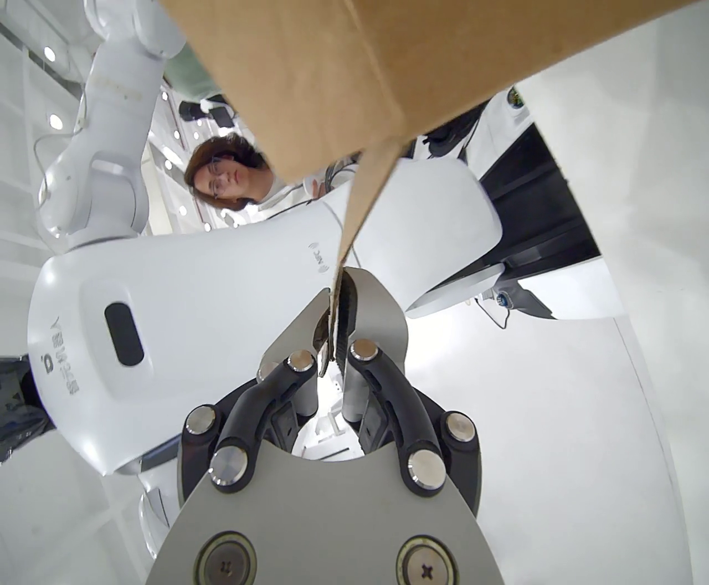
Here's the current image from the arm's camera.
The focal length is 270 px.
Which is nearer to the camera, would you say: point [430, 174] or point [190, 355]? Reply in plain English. Point [190, 355] is the nearer one.
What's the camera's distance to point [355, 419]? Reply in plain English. I'd say 93 millimeters.
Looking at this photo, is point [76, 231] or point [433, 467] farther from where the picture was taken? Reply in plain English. point [76, 231]
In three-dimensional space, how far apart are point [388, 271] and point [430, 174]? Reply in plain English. My estimate is 148 millimeters.
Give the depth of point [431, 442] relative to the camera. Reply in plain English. Somewhere near 62 millimeters.
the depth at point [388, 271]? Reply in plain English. 321 millimeters, roughly.
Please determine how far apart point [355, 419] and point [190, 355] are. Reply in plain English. That's roughly 250 millimeters.
